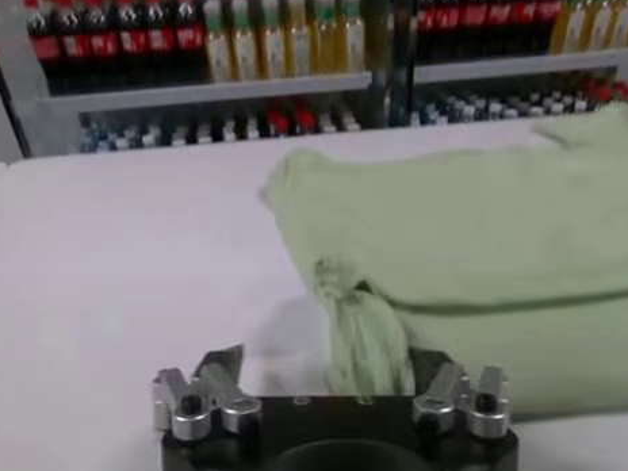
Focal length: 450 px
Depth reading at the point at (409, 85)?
118.1 centimetres
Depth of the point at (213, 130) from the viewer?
136.4 centimetres
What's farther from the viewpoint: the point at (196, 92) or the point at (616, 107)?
the point at (196, 92)
